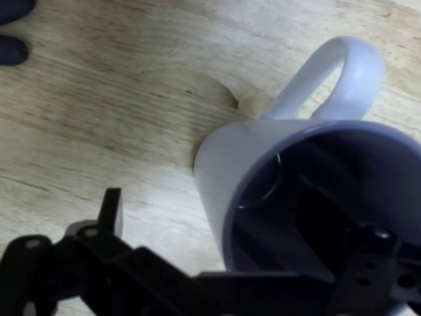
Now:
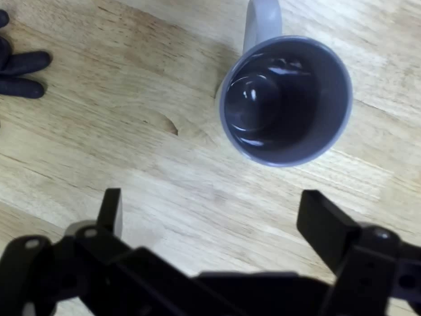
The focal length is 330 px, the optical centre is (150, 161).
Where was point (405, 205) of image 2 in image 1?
out of view
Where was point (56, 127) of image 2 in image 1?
[50, 110]
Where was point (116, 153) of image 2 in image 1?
[147, 144]
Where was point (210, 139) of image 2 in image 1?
hidden
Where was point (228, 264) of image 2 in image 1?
hidden
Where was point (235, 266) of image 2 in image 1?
hidden
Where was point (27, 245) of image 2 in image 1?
on the gripper
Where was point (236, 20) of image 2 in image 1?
out of view
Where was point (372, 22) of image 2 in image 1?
out of view
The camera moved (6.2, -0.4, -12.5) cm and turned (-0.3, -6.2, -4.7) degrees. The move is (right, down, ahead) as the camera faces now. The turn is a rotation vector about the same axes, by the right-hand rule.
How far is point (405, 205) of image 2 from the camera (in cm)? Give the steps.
Same point in image 1: out of view, so can't triangulate
Depth by eye ≈ 34.3 cm
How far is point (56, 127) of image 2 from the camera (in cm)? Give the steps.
Same point in image 1: (50, 110)
Lens distortion: small
Corrected for the turn = (50, 110) rotated by (0.3, 6.2, 4.7) degrees = (92, 103)
Shift in x = 92 - 56 = 36 px
Pixels from centre = 92 - 150 = -58 px
Depth = (focal length * move right - pixels from centre * move ahead) / shift = (330 * 6.2 - (-58) * (-12.5)) / 36 = (2046 - 725) / 36 = 1321 / 36 = 36.7 cm
